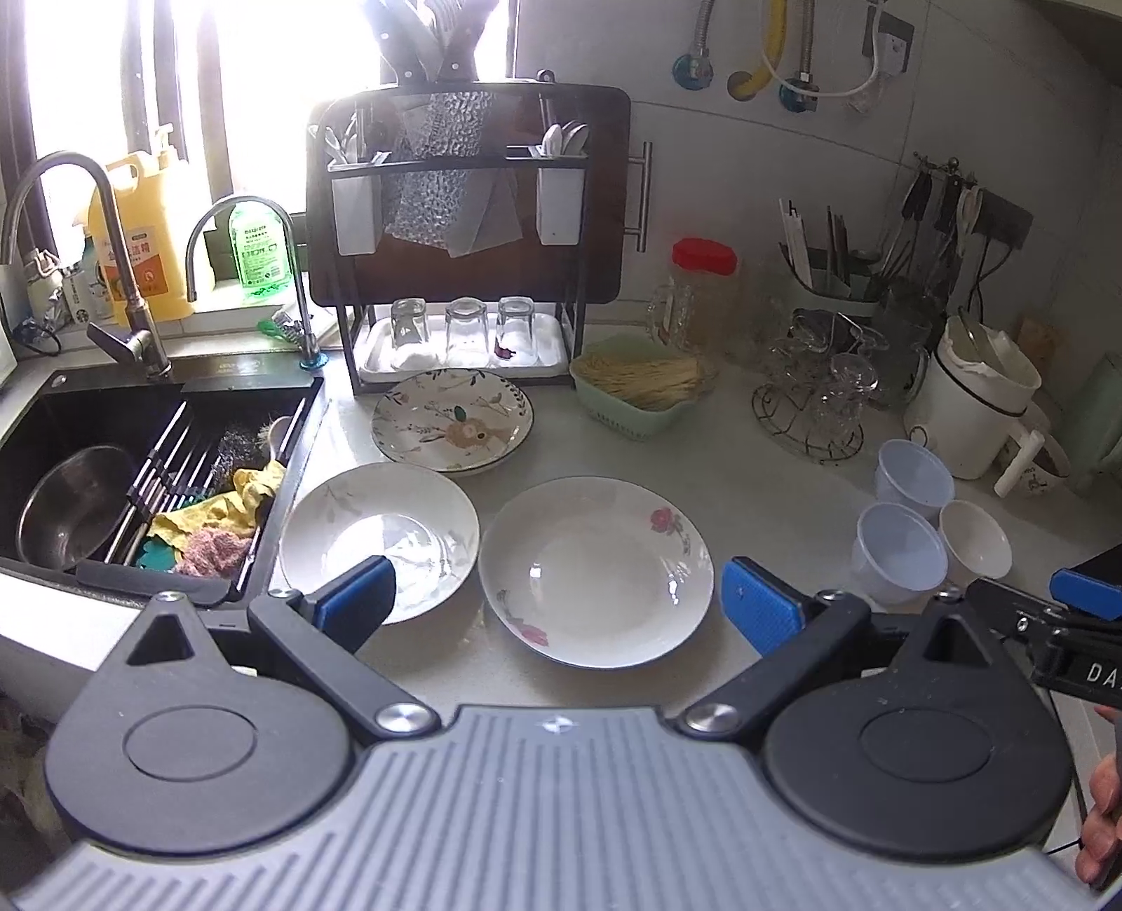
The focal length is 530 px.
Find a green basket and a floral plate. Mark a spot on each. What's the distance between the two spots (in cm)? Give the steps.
Green basket: at (635, 393), depth ≈ 59.5 cm
Floral plate: at (453, 421), depth ≈ 60.9 cm
Difference in the image plane ≈ 21.3 cm
Depth difference = 60.9 - 59.5 = 1.4 cm
Total distance = √(difference in the image plane² + depth difference²) = √(21.3² + 1.4²) = 21.3 cm
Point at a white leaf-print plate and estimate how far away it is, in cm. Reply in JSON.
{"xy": [383, 537], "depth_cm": 48.5}
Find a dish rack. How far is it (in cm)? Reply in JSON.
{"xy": [456, 281], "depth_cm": 65.4}
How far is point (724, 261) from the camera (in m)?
0.659
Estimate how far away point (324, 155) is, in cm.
44.6
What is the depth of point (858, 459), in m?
0.618
